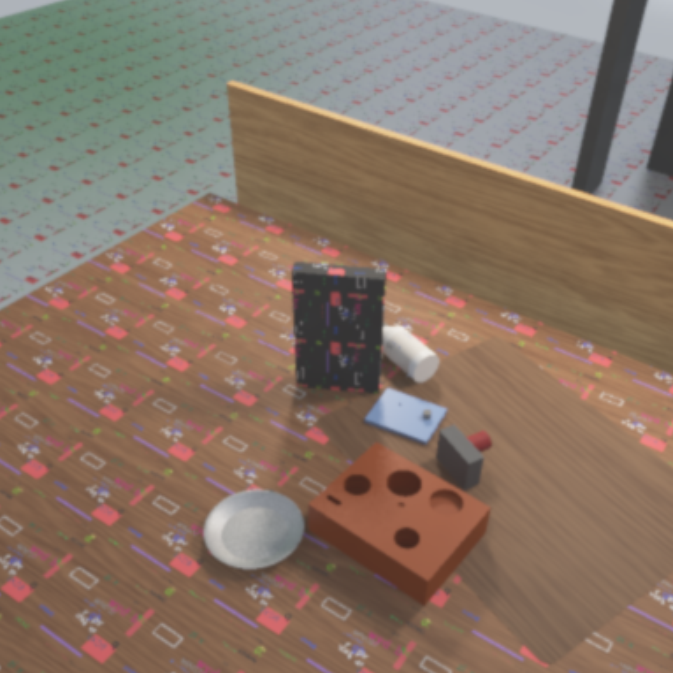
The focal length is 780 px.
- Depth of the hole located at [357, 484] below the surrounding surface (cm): 3 centimeters
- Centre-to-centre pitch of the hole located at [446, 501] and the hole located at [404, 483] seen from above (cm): 7 centimeters
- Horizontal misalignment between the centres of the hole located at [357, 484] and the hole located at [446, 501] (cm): 13 centimeters
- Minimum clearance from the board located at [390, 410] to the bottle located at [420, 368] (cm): 3 centimeters
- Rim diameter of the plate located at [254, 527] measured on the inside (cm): 13 centimeters
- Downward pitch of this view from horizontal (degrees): 38 deg
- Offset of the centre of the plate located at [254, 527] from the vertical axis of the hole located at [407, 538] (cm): 21 centimeters
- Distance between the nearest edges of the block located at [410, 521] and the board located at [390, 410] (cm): 8 centimeters
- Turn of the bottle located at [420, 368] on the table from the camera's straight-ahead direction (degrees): 35 deg
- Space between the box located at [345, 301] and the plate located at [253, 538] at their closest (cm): 24 centimeters
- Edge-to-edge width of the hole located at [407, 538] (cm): 4 centimeters
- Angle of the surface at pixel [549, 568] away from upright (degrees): 90 deg
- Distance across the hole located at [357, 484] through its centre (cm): 4 centimeters
